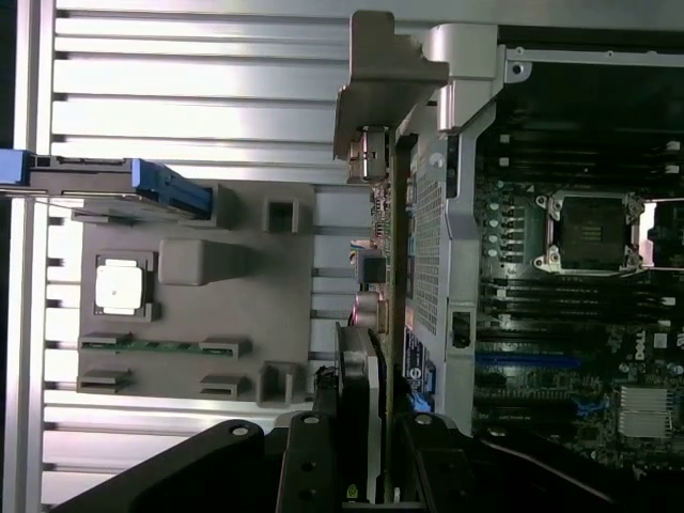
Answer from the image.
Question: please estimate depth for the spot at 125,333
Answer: 39.0 centimeters

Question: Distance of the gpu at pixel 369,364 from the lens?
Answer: 12.7 centimeters

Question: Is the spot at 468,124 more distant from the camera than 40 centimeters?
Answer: no

